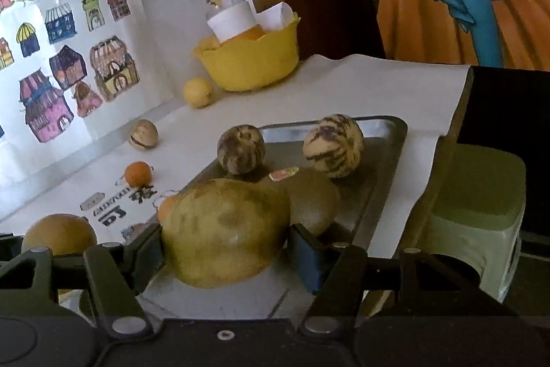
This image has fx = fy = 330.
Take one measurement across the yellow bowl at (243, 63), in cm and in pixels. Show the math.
Real size ≈ 16.7 cm
Opposite edges: (206, 69), (298, 47)
Size in the image = √((298 - 206)² + (69 - 47)²) = 95 px
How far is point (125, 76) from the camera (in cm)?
55.8
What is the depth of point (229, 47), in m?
0.502
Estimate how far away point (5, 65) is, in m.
0.416
